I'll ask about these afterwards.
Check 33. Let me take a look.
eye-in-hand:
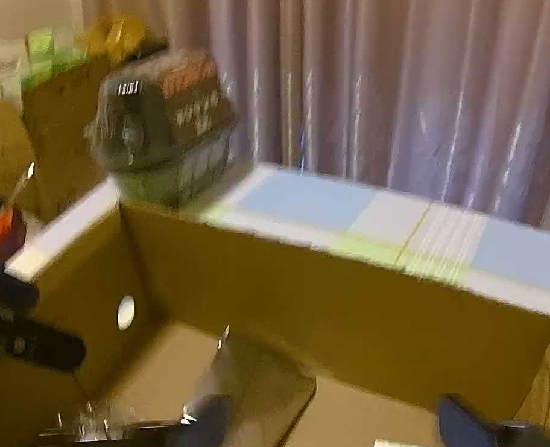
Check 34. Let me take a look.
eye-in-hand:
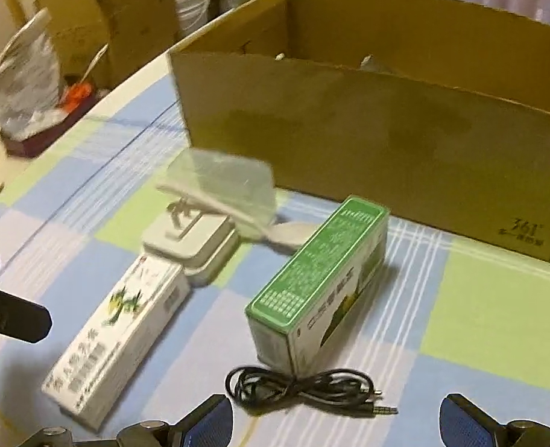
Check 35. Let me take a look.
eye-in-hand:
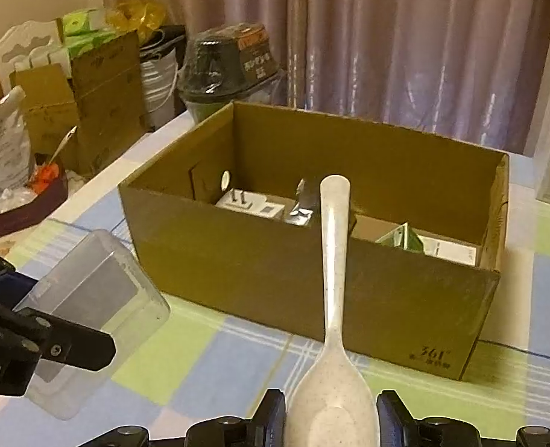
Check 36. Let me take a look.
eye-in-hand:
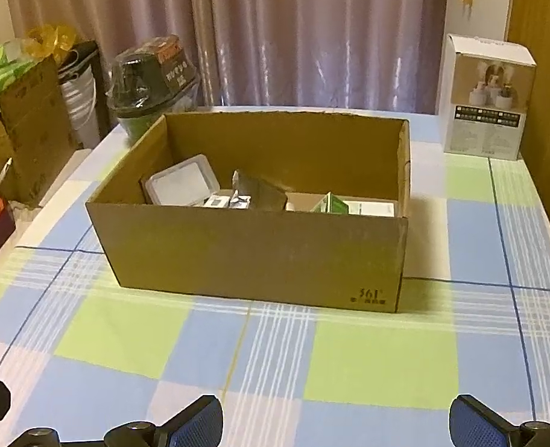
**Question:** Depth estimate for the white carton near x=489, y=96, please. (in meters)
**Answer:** 0.63 m

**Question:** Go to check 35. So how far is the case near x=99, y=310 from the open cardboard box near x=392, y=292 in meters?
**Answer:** 0.21 m

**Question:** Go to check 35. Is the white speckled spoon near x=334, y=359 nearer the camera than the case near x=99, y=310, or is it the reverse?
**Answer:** The white speckled spoon

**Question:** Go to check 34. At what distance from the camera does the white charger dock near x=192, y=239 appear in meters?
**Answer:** 0.33 m

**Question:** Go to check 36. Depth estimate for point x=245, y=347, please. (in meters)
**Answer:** 0.45 m

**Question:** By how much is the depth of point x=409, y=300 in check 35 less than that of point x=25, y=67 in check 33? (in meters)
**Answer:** 0.89 m

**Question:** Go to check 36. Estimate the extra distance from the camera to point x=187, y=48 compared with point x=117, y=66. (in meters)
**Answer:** 0.94 m

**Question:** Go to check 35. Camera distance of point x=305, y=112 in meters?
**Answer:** 0.51 m

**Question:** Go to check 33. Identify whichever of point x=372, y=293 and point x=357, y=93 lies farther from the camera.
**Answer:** Point x=357, y=93

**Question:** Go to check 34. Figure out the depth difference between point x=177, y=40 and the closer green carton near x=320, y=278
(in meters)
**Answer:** 1.24 m

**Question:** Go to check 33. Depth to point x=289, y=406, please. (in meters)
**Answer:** 0.31 m

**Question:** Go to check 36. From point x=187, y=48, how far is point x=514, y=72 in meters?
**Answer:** 1.35 m

